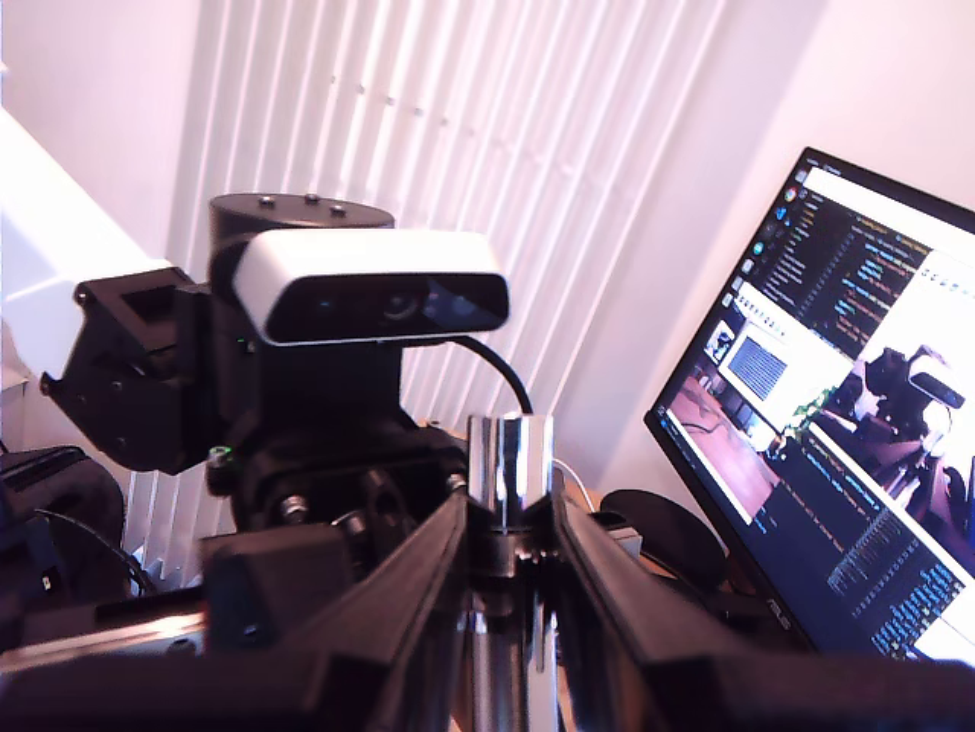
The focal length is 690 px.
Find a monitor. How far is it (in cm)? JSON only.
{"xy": [811, 415], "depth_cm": 65.2}
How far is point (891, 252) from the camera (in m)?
0.61
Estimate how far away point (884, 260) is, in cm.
61.3
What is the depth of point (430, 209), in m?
0.84
